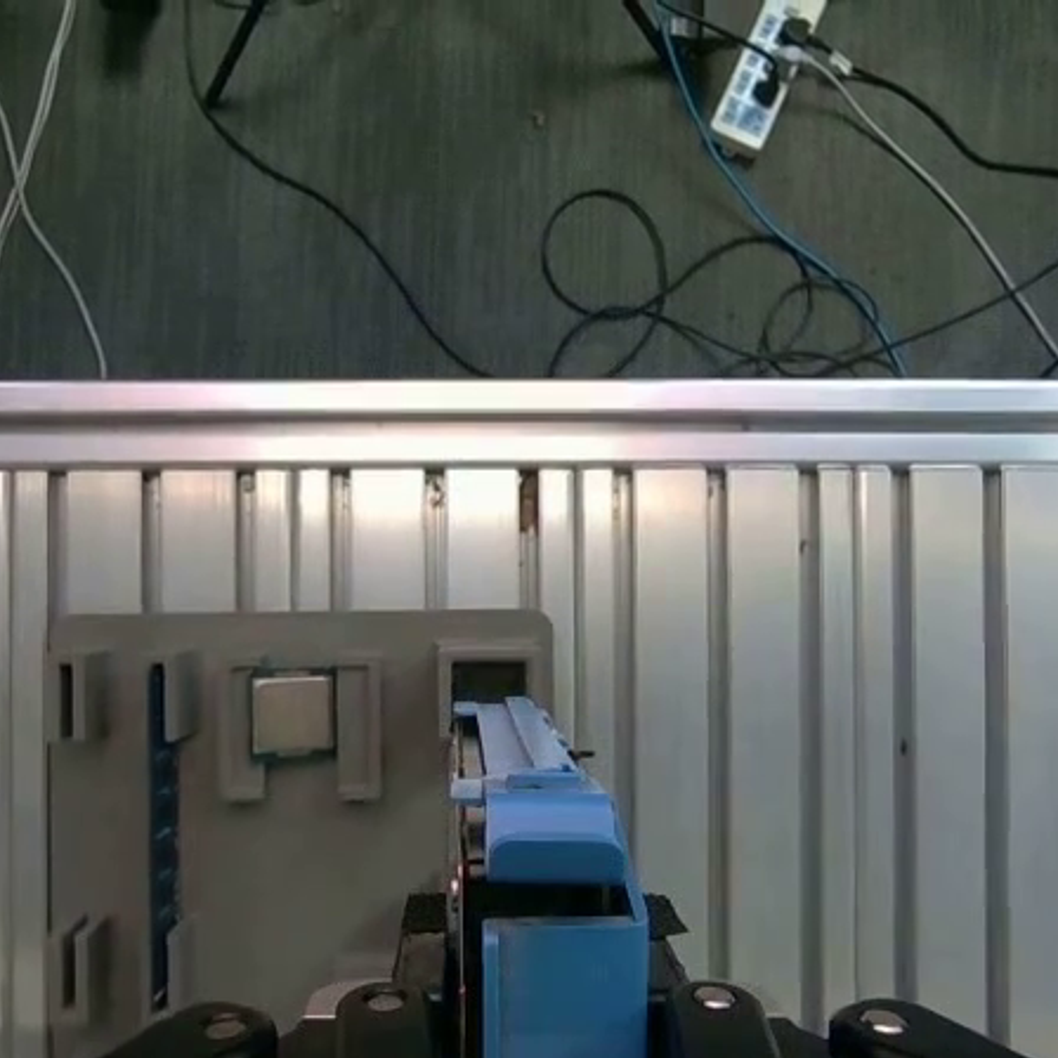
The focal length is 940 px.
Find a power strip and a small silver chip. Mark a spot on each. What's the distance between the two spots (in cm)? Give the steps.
Power strip: pixel (747, 83), depth: about 122.5 cm
Small silver chip: pixel (289, 712), depth: about 37.7 cm
Offset across the image: about 82.9 cm
Depth offset = 122.5 - 37.7 = 84.8 cm
Straight-line distance = sqrt(offset across the image^2 + depth offset^2) = sqrt(82.9^2 + 84.8^2) = 118.6 cm
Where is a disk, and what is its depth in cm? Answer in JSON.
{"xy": [556, 910], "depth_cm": 12.5}
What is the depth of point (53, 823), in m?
0.387
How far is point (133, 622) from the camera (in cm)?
38.7
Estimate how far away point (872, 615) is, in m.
0.401
